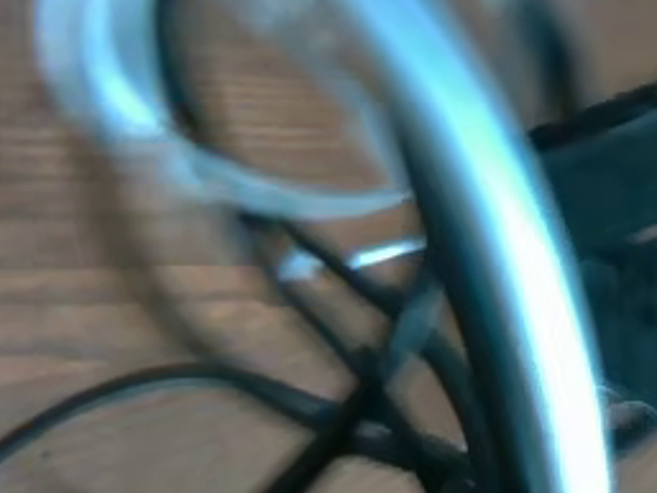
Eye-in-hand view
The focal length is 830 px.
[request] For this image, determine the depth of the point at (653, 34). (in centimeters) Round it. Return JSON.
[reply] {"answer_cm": 67}
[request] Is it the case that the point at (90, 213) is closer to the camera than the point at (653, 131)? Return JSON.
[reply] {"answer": false}
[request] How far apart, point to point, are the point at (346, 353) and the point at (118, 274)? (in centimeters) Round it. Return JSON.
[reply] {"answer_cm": 11}
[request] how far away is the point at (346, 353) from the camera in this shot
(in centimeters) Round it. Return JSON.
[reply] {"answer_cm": 40}
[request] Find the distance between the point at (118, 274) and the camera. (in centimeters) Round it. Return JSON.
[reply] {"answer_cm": 34}
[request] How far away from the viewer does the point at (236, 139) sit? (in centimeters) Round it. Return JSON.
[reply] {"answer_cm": 39}
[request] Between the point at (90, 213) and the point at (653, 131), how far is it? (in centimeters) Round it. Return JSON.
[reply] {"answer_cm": 29}
